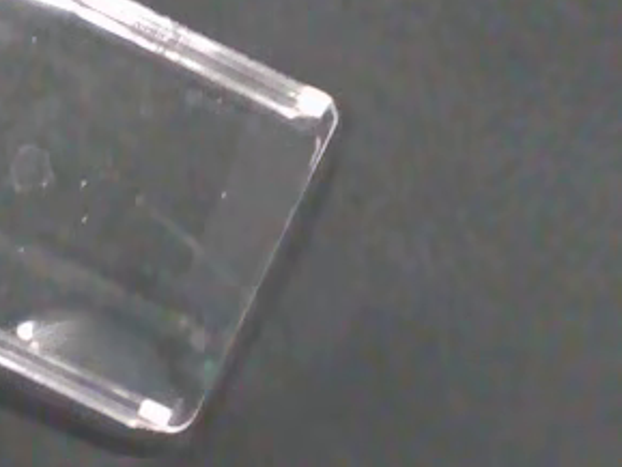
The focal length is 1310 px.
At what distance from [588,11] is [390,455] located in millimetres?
146

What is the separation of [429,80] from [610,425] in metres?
0.10

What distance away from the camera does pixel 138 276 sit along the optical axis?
31.5 cm

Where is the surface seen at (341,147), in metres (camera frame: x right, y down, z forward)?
(0.008, -0.022, 0.342)

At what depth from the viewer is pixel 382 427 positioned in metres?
0.32

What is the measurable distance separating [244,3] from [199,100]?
34mm

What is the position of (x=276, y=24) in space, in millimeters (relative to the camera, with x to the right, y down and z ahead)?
(-9, -56, 352)

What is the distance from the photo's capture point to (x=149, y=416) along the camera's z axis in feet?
1.00

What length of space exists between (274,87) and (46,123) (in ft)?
0.20

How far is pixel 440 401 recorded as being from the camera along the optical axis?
1.054ft

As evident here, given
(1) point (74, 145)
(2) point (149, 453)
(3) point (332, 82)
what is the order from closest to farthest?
1. (2) point (149, 453)
2. (1) point (74, 145)
3. (3) point (332, 82)

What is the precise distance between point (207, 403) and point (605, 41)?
15.8 cm

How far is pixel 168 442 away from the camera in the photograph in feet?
0.99

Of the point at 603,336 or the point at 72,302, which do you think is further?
the point at 603,336

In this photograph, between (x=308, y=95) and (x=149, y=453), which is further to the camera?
(x=308, y=95)

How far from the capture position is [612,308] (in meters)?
0.34

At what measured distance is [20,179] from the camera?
318 millimetres

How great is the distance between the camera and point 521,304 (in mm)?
336

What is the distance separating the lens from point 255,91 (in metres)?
0.34

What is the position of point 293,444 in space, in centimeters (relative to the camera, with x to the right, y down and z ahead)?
(-0.4, 4.9, 30.9)

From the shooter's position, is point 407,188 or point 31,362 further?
point 407,188

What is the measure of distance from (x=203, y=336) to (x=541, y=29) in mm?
135

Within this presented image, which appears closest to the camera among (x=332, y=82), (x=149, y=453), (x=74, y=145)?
(x=149, y=453)
